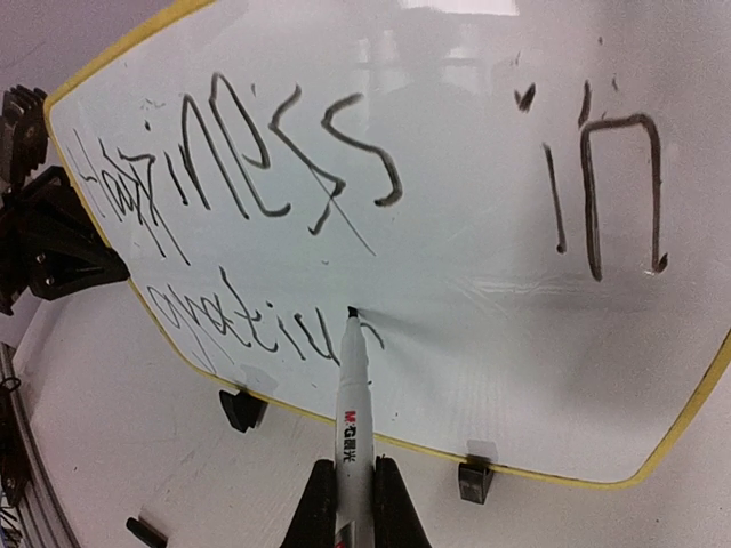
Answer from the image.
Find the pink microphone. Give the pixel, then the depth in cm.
Pink microphone not visible.

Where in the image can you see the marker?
(352, 400)

